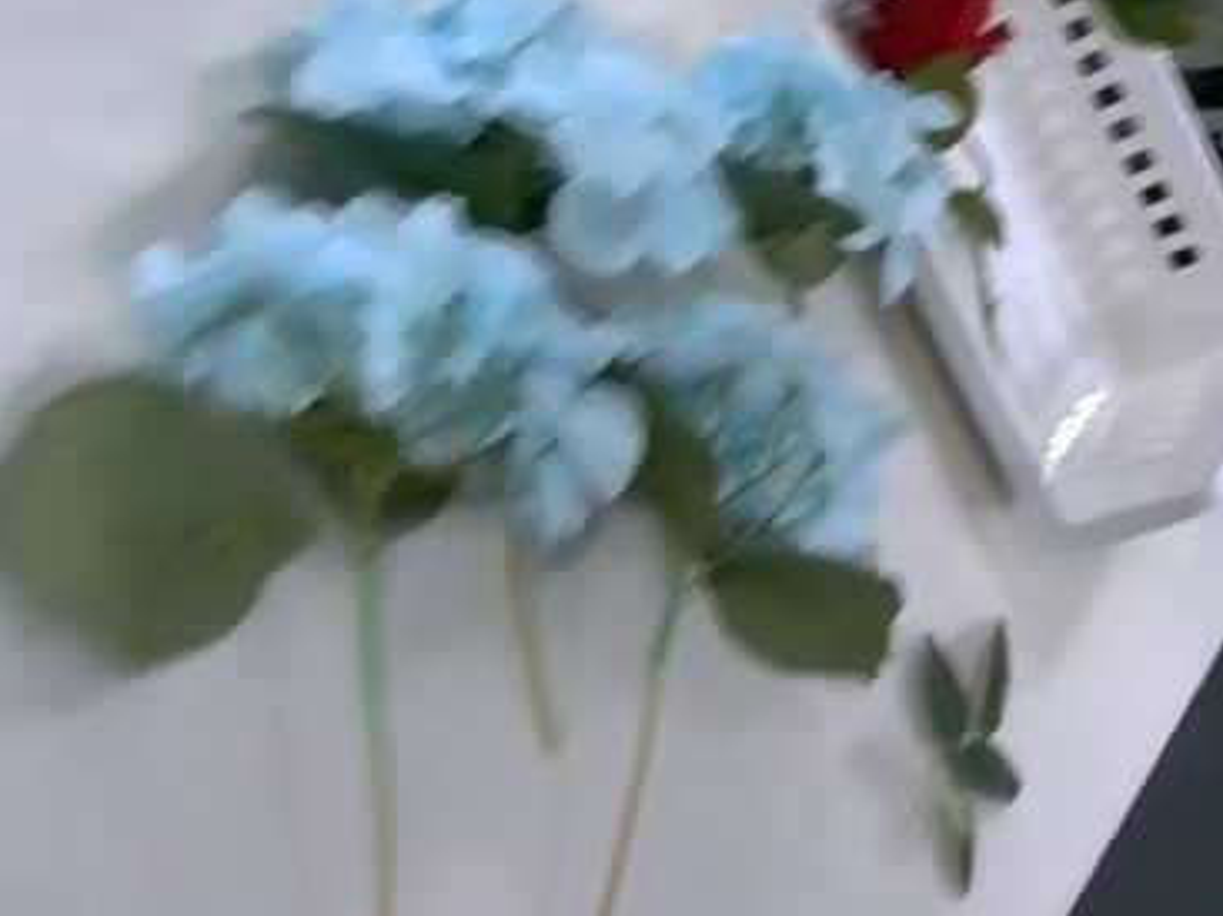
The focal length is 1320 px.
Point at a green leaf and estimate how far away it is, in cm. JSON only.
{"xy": [138, 516], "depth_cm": 38.0}
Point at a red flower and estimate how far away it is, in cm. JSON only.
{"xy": [920, 18], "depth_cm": 74.0}
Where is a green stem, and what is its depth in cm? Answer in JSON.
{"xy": [680, 593], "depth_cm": 55.5}
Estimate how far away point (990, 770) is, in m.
0.68
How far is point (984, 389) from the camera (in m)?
0.73
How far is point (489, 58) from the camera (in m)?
0.45
